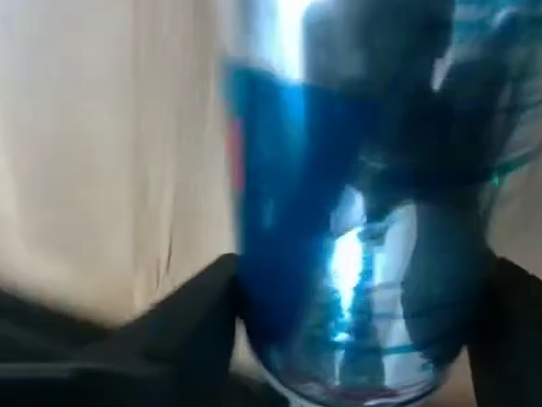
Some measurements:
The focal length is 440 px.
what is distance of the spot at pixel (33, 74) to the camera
Around 12.0 centimeters
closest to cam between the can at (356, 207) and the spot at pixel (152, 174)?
The can at (356, 207)
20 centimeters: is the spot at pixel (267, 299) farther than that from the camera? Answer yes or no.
No
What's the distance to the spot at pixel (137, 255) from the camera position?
Around 15.9 centimeters
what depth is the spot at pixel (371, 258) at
Around 7.2 centimeters
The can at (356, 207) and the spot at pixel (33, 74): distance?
Around 10.0 centimeters
